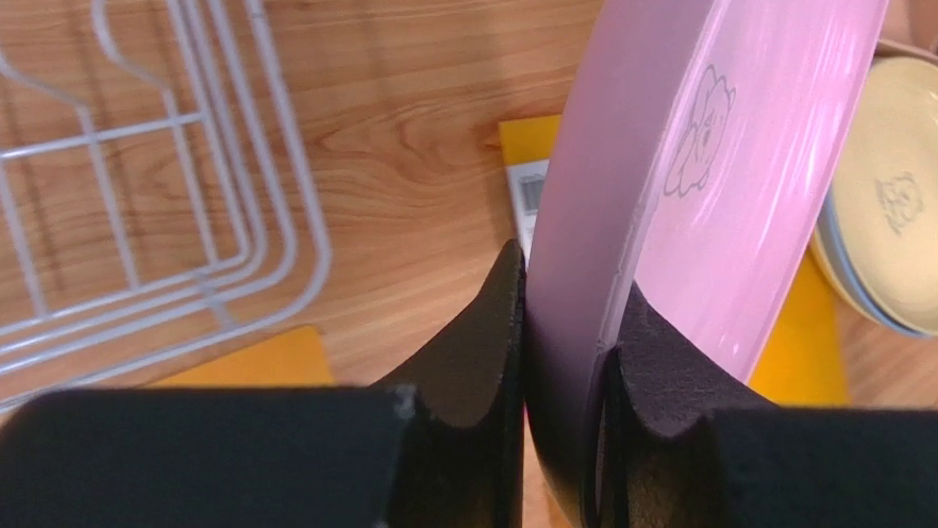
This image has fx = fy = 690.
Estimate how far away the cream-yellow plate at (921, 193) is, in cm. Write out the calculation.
Real size ≈ 19.6 cm
Opposite edges: (919, 61), (927, 332)
Apparent size = √((927 - 919)² + (332 - 61)²) = 271 px
Distance from the camera = focal length · real size / apparent size = 690 · 19.6 / 271 = 49.9 cm
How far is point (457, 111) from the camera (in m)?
0.368
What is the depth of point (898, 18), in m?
0.515
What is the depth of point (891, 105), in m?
0.507
